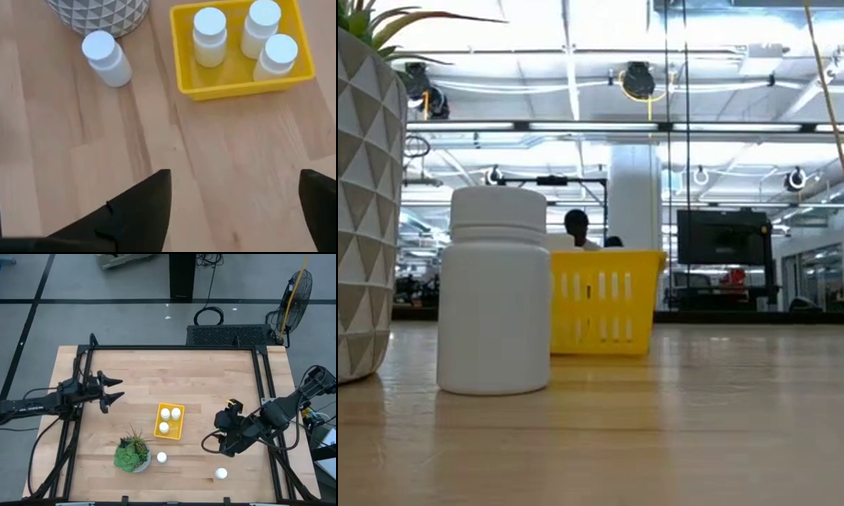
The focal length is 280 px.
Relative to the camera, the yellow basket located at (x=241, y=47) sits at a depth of 14.5 inches.
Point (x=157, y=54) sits 15.2 inches from the camera.
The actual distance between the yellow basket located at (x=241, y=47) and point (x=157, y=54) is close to 4.4 inches.
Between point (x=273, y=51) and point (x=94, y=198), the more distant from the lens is point (x=94, y=198).
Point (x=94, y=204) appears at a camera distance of 13.5 inches.
